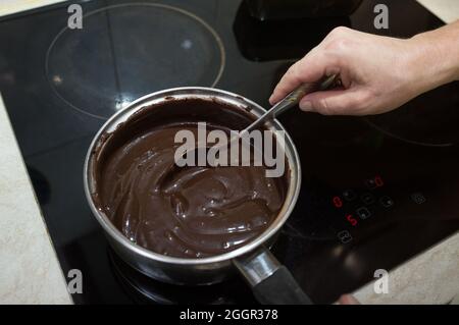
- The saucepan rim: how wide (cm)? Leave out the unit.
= 18.5
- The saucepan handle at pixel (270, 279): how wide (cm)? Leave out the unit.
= 3.1
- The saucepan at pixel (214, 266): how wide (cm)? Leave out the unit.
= 19.6
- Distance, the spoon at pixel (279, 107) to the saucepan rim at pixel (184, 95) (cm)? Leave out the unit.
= 9.1
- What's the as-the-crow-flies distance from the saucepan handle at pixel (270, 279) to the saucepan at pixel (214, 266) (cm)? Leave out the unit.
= 4.5
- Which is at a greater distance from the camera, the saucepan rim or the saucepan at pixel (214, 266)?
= saucepan rim
